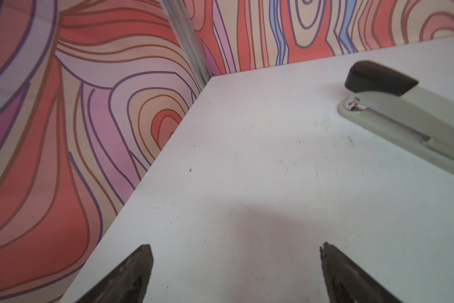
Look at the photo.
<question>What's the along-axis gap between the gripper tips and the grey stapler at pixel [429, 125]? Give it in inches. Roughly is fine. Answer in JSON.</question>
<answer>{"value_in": 4}</answer>
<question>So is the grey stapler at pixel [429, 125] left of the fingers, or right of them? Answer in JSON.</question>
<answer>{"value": "right"}</answer>
